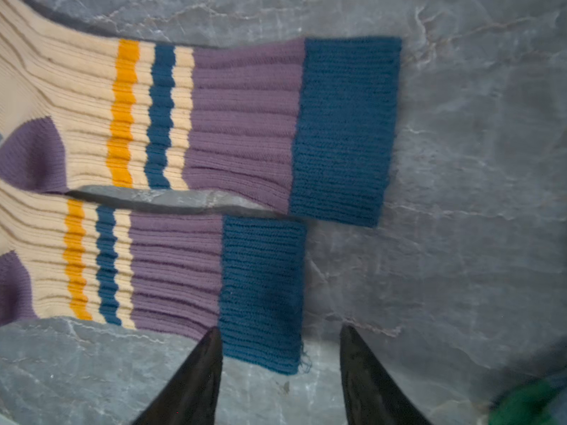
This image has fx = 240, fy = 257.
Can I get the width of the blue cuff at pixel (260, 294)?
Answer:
4.3 centimeters
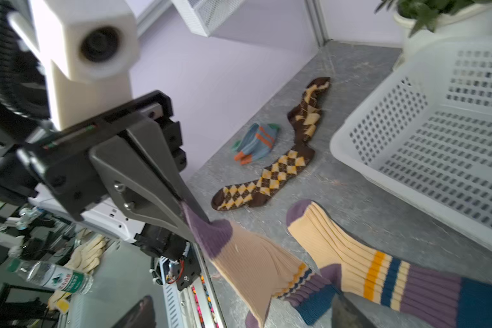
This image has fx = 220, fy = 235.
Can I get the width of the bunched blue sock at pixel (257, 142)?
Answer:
8.2 centimeters
